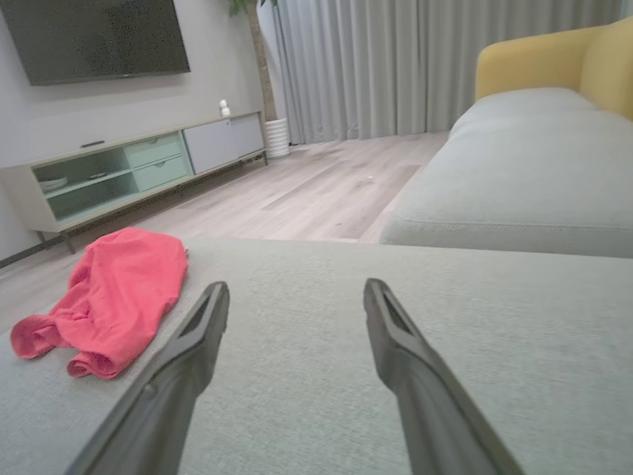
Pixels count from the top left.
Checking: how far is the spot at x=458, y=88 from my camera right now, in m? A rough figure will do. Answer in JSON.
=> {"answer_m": 3.33}
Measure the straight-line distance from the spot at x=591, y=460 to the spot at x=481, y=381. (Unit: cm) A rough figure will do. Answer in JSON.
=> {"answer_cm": 6}
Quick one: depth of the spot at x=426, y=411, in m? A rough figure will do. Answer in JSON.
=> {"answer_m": 0.06}
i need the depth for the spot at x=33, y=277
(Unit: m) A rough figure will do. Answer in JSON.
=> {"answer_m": 1.53}
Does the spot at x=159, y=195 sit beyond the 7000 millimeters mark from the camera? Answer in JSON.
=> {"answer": false}
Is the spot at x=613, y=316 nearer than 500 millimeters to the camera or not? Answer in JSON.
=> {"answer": true}
